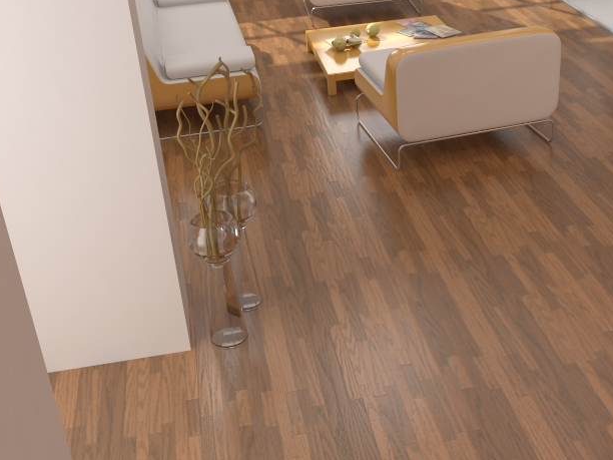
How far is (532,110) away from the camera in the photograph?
4724mm

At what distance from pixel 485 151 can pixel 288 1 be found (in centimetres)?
364

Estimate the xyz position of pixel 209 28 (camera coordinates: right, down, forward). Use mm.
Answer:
(-661, -1379, 6088)

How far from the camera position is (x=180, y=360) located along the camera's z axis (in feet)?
11.3

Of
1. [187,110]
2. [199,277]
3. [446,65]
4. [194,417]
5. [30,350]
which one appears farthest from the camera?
[187,110]

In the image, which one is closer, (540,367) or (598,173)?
(540,367)

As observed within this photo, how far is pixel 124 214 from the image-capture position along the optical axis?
10.5ft

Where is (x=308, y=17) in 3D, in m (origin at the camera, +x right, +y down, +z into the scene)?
(0.01, -1.78, 7.43)

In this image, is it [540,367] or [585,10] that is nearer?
[540,367]

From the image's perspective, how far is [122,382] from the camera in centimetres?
337

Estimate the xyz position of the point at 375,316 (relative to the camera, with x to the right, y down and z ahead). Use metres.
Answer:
(0.28, 0.35, 3.60)

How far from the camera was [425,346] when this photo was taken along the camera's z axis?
340cm

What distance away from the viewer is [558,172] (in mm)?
4578

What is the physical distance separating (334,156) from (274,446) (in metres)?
2.29

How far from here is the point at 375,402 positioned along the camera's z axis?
124 inches

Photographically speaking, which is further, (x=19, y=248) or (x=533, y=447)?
(x=19, y=248)

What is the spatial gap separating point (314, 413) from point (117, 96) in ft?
4.20

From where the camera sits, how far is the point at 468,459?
287 centimetres

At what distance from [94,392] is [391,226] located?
1.61m

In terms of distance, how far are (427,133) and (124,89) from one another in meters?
2.08

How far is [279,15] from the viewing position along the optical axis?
7.55 meters

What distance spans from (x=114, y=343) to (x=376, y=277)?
1144 millimetres

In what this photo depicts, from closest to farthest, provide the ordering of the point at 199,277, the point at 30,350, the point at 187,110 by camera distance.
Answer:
the point at 30,350 < the point at 199,277 < the point at 187,110
